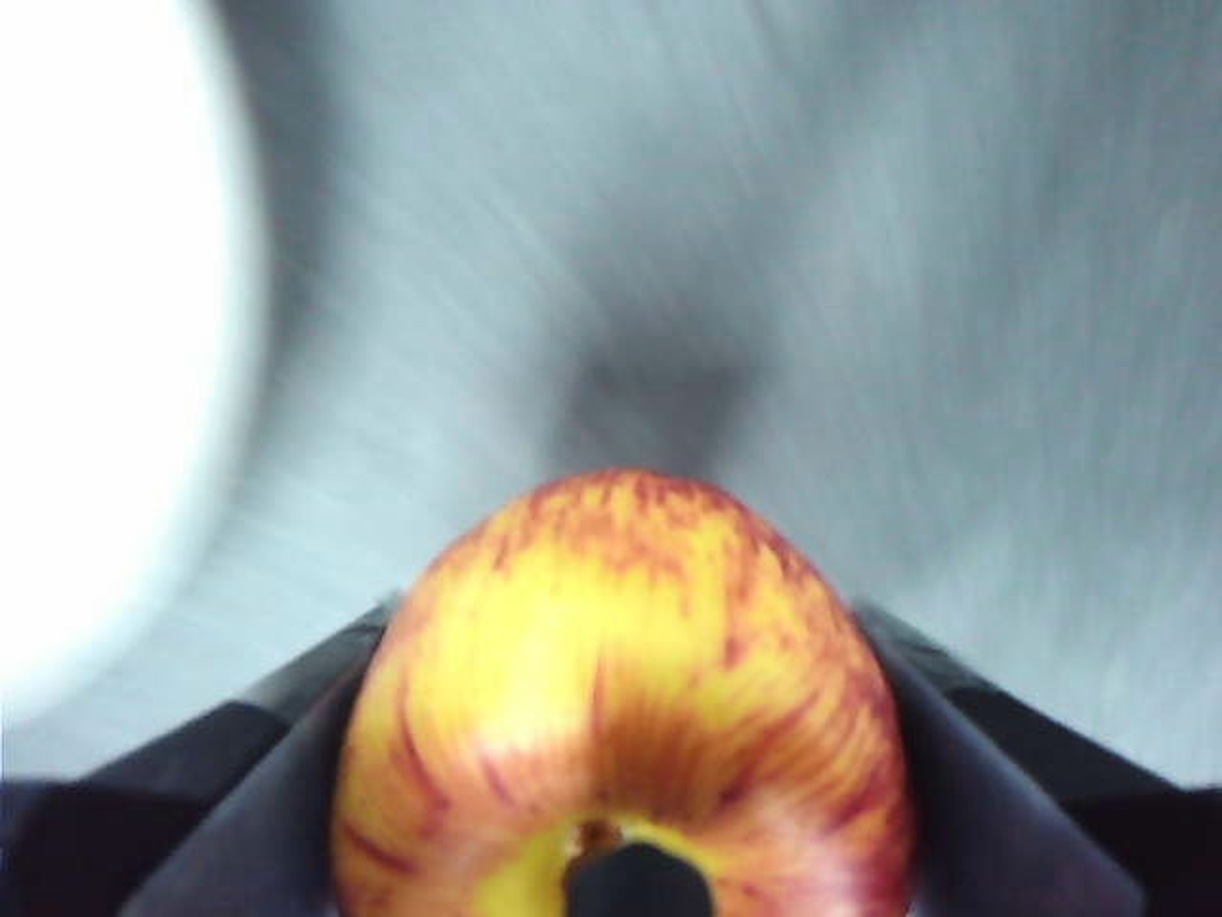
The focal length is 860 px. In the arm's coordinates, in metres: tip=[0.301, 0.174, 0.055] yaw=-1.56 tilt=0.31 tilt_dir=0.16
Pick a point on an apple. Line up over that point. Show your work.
Apple: at (621, 719)
Spot straight below the gripper: (625, 622)
Offset right in the picture ≈ 0.002 m
Offset up in the picture ≈ 0.005 m (measured in the arm's xy plane; from this camera angle, the point appears below the landing spot)
Picture right, in the arm's axes = (cos(yaw), sin(yaw)) = (cos(-1.56), sin(-1.56)) = (0.011, -1.000)
Picture up, in the arm's axes = (-sin(yaw), cos(yaw)) = (1.000, 0.011)
Move = offset right × picture right + offset up × picture up = 0.002 × (0.011, -1.000) + 0.005 × (1.000, 0.011) = (0.005, -0.002) m
Target = tip + move = (0.301, 0.174) + (0.005, -0.002) = (0.306, 0.172) m
Length of the move = √(0.005² + (-0.002)²) = 0.005 m
Lined up to begin with (within 0.02 m)? 0.005 < 0.02, so yes
